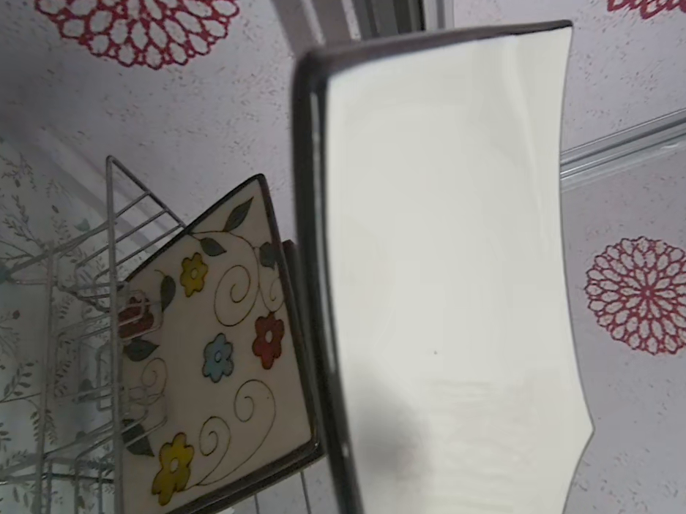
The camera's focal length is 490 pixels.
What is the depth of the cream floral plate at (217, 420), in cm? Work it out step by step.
True size ~ 21.6 cm
Opposite edges: (177, 237), (226, 505)
Apparent size = sqrt((226 - 177)**2 + (505 - 237)**2) = 272 px
Depth = focal length * true size / apparent size = 490 * 21.6 / 272 = 38.9 cm
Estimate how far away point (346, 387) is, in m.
0.080
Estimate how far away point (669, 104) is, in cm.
75.3
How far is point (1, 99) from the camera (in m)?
0.462
